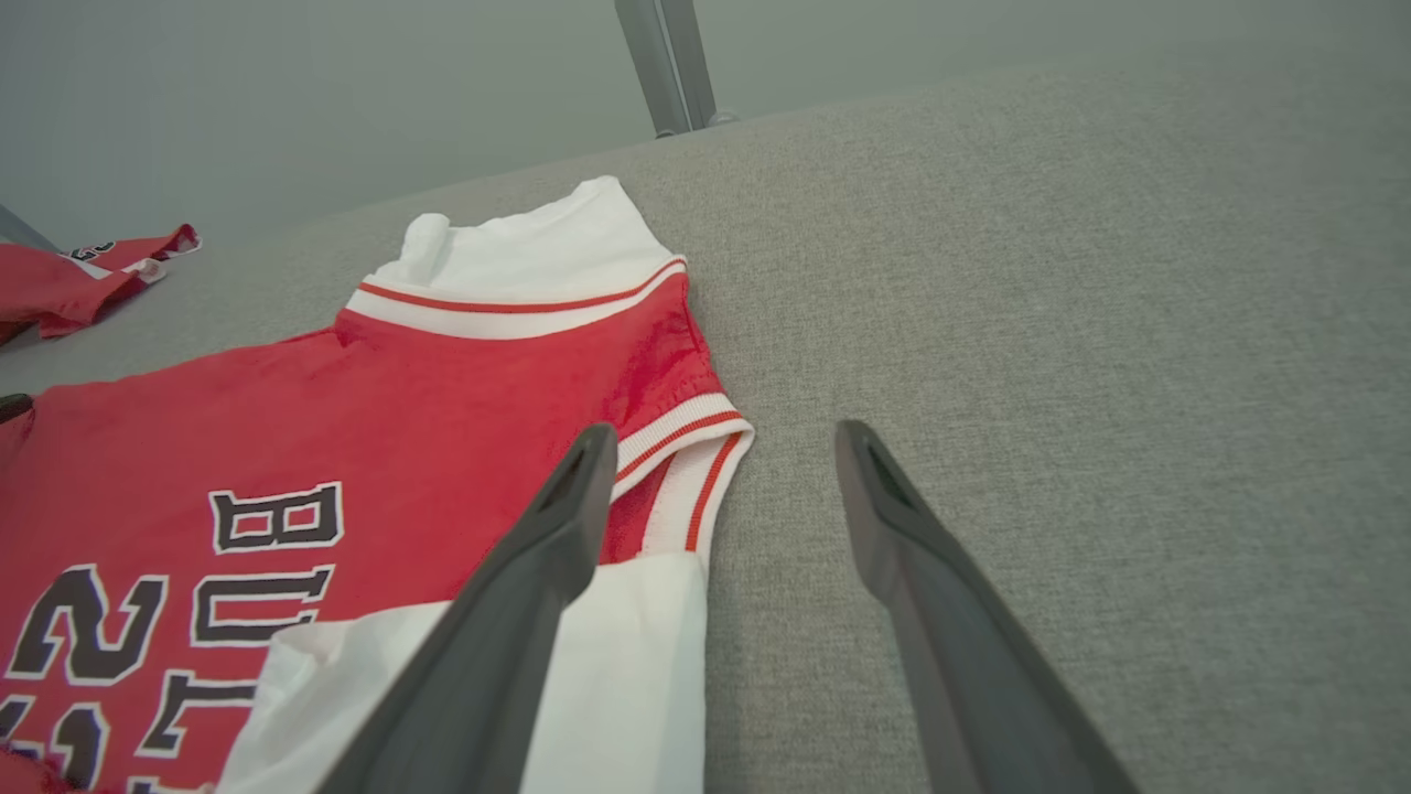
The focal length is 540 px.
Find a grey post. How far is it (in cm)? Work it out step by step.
Pixel: (667, 60)
Edges: (635, 70), (704, 54)
Size in pixels = √((704 − 635)² + (70 − 54)²) = 71 px
Real size ≈ 7.4 cm
Depth = focal length × real size / size in pixels = 540 × 7.4 / 71 = 56.3 cm
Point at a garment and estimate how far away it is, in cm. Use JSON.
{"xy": [441, 387], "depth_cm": 21.2}
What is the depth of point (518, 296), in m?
0.224
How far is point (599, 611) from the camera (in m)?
0.144
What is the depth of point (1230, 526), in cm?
13.4
